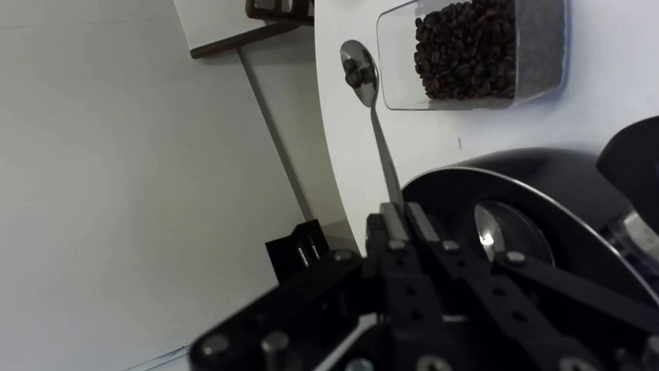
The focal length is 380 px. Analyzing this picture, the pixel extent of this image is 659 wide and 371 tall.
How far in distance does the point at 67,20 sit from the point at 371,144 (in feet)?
4.607

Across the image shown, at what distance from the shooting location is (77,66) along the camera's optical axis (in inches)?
51.85

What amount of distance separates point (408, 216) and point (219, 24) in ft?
5.242

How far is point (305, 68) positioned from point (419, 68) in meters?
1.428

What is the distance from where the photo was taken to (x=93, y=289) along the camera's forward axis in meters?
1.080

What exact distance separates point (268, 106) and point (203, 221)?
0.582 metres

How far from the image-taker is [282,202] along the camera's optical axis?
1422 millimetres

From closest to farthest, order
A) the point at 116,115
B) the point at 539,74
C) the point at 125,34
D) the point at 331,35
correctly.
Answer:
the point at 539,74, the point at 331,35, the point at 116,115, the point at 125,34

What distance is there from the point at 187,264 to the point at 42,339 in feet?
1.306

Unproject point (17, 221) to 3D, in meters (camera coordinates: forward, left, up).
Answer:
(1.070, 0.882, -0.100)

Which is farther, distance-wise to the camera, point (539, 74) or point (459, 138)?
point (459, 138)

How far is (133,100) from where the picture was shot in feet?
4.460

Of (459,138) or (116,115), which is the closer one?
(459,138)

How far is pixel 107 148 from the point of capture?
1254 mm

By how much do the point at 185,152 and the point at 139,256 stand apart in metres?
0.397

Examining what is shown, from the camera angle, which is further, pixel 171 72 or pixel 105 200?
pixel 171 72

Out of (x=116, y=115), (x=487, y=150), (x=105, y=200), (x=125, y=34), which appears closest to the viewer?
(x=487, y=150)

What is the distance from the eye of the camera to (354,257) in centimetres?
12.0

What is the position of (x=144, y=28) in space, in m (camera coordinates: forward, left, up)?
(1.496, 0.732, 0.626)

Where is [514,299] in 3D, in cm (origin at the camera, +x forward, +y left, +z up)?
(9.4, -4.6, -2.8)

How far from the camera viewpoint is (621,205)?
0.650ft

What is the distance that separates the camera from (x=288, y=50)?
1.750 m

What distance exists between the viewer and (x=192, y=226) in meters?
1.260
